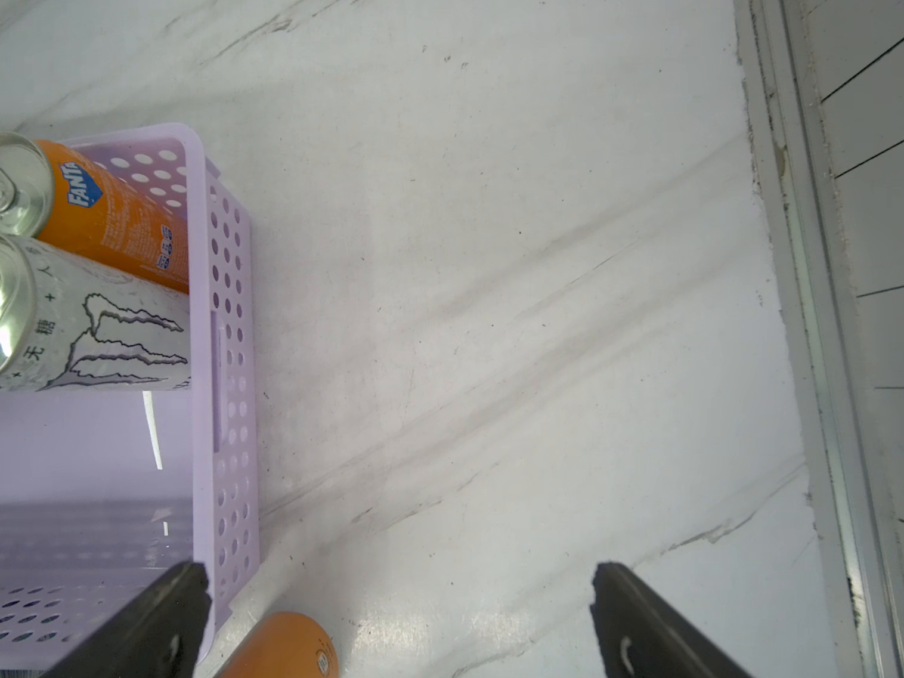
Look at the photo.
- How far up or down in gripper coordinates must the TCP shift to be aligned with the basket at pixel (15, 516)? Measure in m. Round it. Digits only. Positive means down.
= 0.14
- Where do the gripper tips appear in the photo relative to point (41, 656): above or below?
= above
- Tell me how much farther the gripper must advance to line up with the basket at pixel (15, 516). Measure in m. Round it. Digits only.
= 0.15
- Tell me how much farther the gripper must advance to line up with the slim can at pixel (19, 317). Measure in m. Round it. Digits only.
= 0.07
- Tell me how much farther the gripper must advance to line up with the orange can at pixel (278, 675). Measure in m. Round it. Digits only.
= 0.05
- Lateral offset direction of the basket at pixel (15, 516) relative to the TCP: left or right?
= left
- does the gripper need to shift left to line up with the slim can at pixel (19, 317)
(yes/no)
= yes
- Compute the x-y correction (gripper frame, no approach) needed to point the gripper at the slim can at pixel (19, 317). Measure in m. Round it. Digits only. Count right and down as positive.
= (-0.14, -0.04)
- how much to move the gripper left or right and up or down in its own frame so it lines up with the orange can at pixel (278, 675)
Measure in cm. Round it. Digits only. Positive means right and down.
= (-6, 14)
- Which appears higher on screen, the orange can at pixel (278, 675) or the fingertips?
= the fingertips
